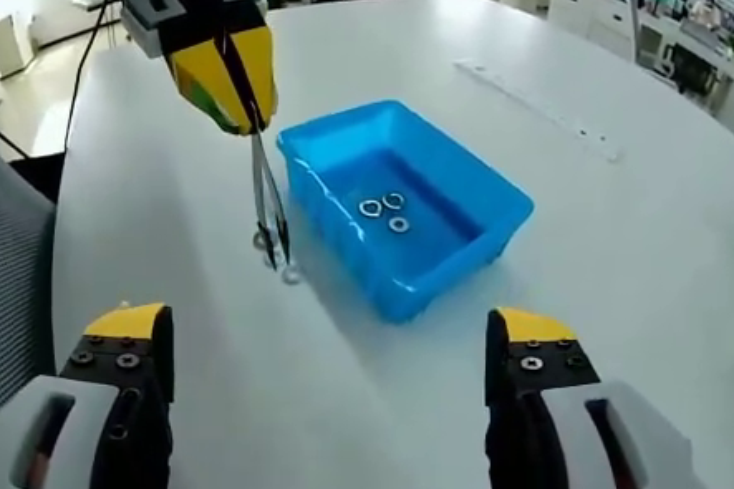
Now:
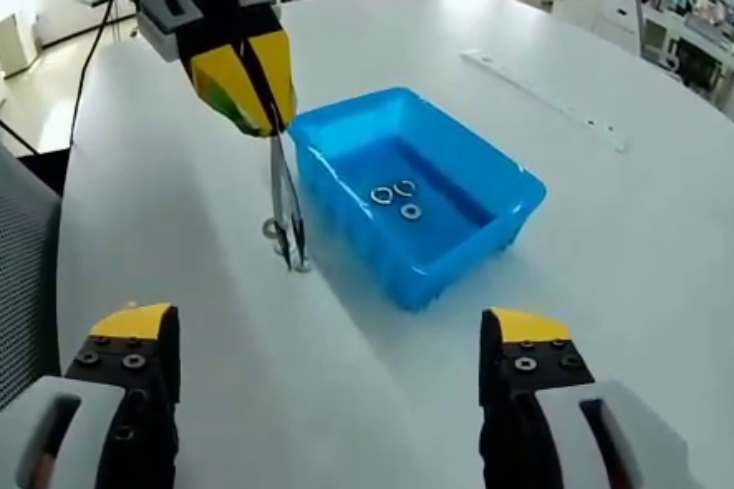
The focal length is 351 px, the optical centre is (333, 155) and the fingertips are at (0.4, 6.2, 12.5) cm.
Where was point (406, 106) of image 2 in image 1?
[397, 119]
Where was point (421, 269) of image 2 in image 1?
[408, 283]
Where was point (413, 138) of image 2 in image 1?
[404, 151]
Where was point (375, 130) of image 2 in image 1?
[366, 142]
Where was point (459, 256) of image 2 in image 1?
[447, 269]
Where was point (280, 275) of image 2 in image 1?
[270, 288]
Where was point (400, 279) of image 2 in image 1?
[386, 292]
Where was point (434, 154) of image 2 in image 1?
[425, 168]
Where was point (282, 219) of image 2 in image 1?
[266, 225]
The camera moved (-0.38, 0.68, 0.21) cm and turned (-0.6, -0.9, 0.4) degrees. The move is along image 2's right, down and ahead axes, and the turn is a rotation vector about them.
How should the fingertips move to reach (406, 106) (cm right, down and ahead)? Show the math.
Match in image 1: (397, 119)
Lens distortion: small
With the camera's turn undone = (397, 119) rotated by (0.6, 0.9, -0.4) degrees = (403, 115)
Shift in y = 115 − 106 = 9 px, too small to triangulate
Depth by eye ≈ 31.3 cm
Right of the camera ≈ 6.7 cm
Down from the camera ≈ -4.4 cm
From the fingertips = (right, down, depth) − fingertips = (6.7, -4.4, 31.3) − (0.4, 6.2, 12.5) = (6.3, -10.6, 18.8) cm
If I closed now, would that point be between the fingertips? no
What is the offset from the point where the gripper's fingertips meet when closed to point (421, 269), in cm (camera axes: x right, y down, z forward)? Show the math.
Match in image 1: (408, 283)
Lens distortion: too large to triangulate
Depth by eye ≈ 16.3 cm
Right of the camera ≈ 4.3 cm
Down from the camera ≈ 5.6 cm
From the fingertips = (right, down, depth) − fingertips = (4.3, 5.6, 16.3) − (0.4, 6.2, 12.5) = (3.9, -0.6, 3.8) cm
If I closed now, would that point be between the fingertips? no
